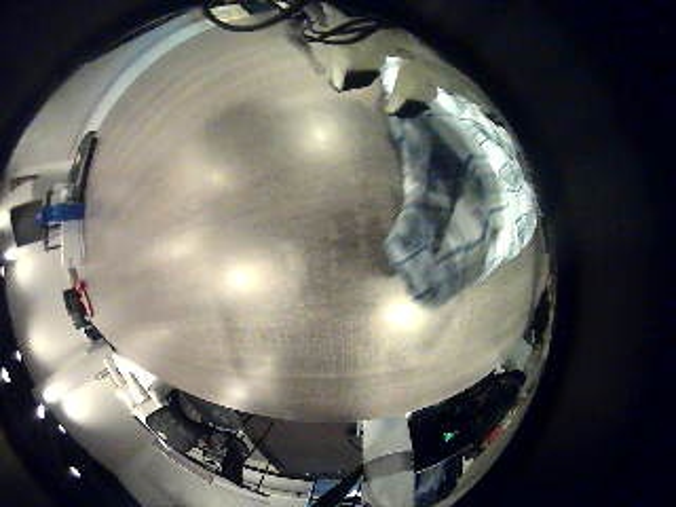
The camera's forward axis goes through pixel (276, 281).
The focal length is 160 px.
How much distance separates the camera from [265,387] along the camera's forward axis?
0.19m

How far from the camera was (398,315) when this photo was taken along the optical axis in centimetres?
11.9

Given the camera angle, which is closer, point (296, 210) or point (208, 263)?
point (296, 210)

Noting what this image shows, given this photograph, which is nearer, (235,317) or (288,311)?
(288,311)

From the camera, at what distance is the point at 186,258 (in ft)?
0.57

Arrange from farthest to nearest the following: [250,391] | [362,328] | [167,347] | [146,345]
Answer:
[146,345], [167,347], [250,391], [362,328]

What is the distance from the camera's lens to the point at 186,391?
27.0 centimetres

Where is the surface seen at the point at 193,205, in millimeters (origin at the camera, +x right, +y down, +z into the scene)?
(-92, -84, 154)

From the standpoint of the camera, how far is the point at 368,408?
150 millimetres

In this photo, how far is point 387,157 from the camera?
89 mm

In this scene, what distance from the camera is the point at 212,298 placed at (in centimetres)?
17.5

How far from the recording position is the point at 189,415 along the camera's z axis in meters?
0.92

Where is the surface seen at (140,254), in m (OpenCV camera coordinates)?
(-0.220, -0.044, 0.206)

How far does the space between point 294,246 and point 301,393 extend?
17.8 cm

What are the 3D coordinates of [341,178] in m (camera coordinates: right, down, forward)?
(0.053, -0.083, 0.108)

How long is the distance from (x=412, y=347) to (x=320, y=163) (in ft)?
0.64

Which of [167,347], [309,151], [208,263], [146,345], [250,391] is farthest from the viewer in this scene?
[146,345]

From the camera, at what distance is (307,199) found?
12.0 cm

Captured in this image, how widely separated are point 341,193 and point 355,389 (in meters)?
0.20

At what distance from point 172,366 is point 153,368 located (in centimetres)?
12.4

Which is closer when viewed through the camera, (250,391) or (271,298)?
(271,298)

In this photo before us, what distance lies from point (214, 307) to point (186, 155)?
0.19 metres

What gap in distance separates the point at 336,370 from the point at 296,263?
12.3 centimetres
